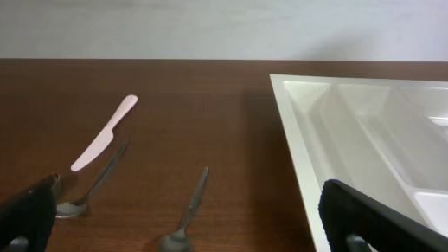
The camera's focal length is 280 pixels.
[request] A mislabeled point sits on the spoon at pixel (x=174, y=239) although it was supposed to mark the pink knife at pixel (x=105, y=138). Is the mistake an offset to the left or right?
[reply] right
[request] Scanning the photo from left to right, which object comes up first: the spoon at pixel (x=174, y=239) or the pink knife at pixel (x=105, y=138)?
[reply] the pink knife
[request] Does the pink knife at pixel (x=105, y=138) miss out on being the less distant of it and the spoon at pixel (x=174, y=239) from the lens?
[reply] yes
[request] A time-of-flight sensor at the camera times light round trips. Which gives the shorter round trip: the spoon at pixel (x=174, y=239) or the pink knife at pixel (x=105, y=138)?
[reply] the spoon
